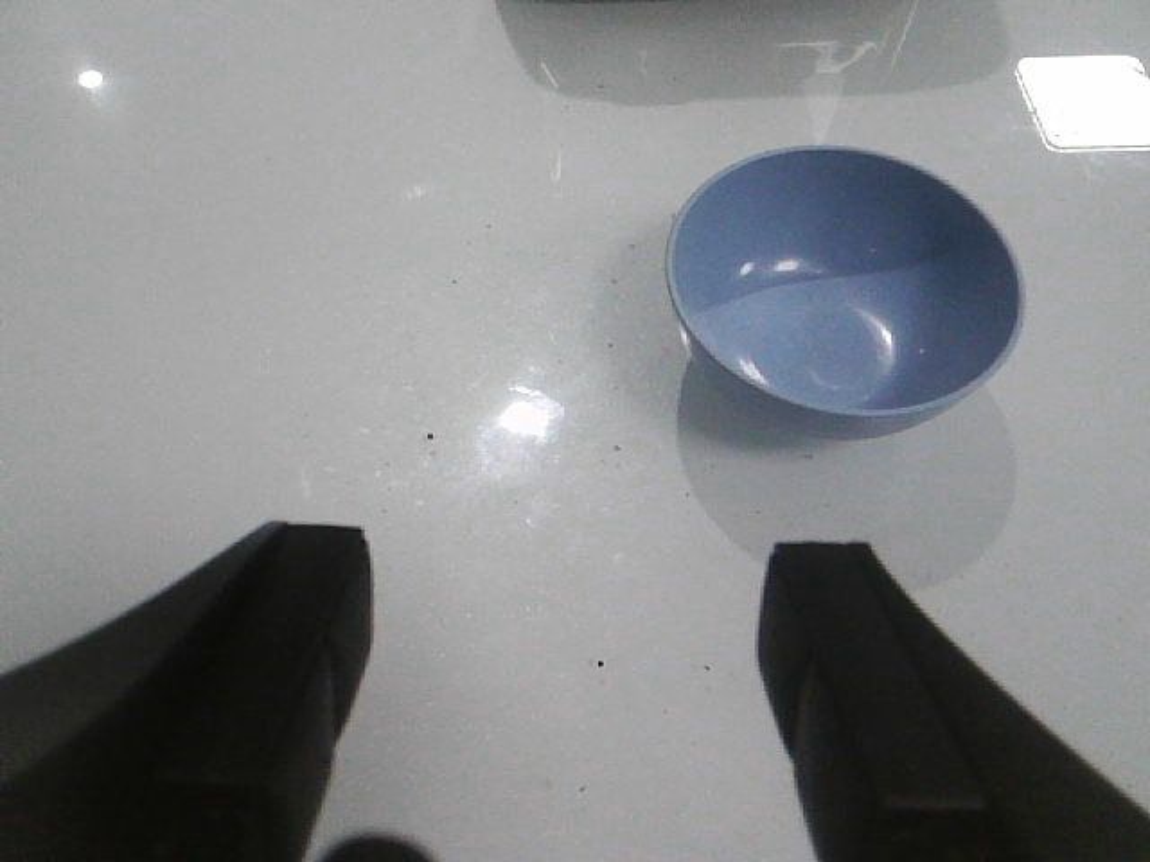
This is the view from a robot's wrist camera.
What depth does the camera see the blue bowl seen at column 849, row 291 at?
a. 39.4 centimeters b. 85.4 centimeters c. 18.2 centimeters d. 8.4 centimeters
Answer: a. 39.4 centimeters
Tell me the width of the blue bowl seen at column 849, row 291 in the real world.
a. 13.0 centimeters b. 6.6 centimeters
Answer: a. 13.0 centimeters
